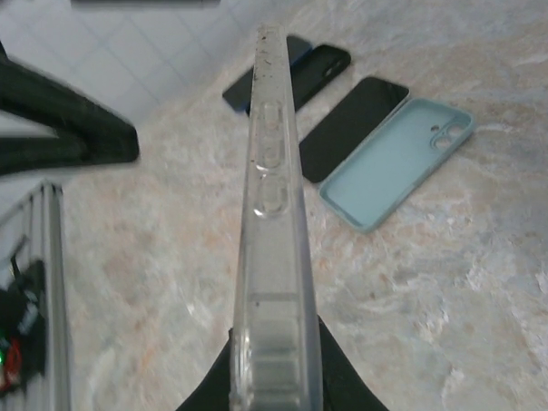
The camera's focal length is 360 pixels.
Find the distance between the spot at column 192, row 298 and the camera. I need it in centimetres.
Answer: 37.5
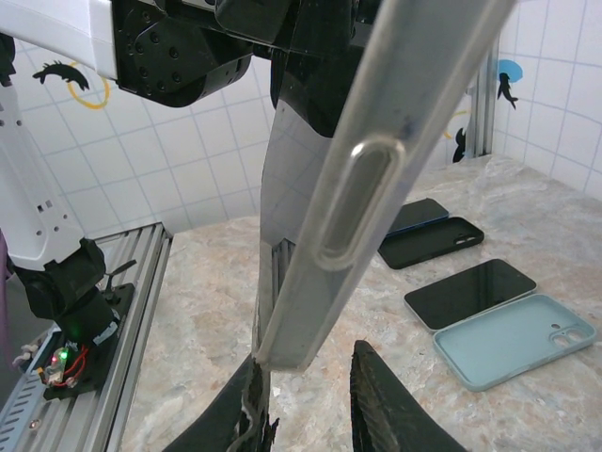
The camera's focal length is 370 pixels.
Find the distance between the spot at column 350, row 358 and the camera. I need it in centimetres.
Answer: 40.6
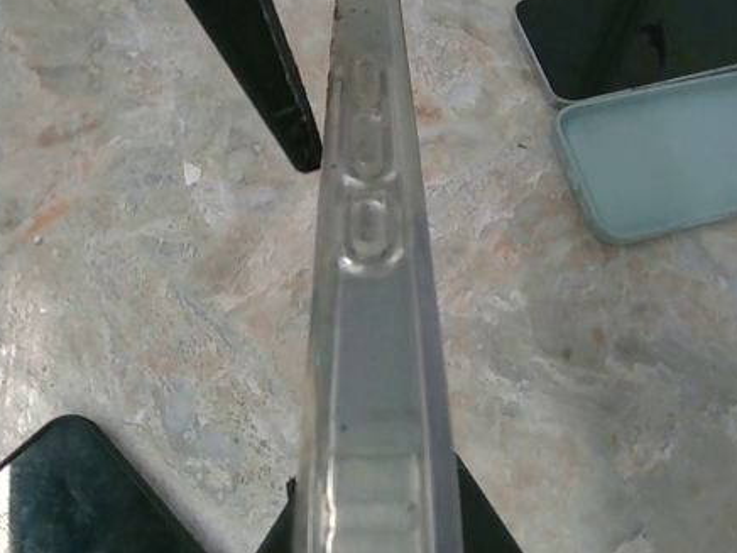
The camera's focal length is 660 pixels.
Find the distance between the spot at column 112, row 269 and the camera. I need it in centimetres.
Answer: 29.0
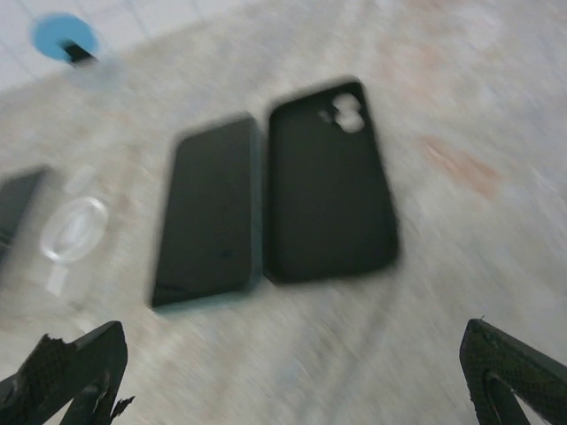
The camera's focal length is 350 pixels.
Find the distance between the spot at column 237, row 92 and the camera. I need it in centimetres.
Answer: 30.3
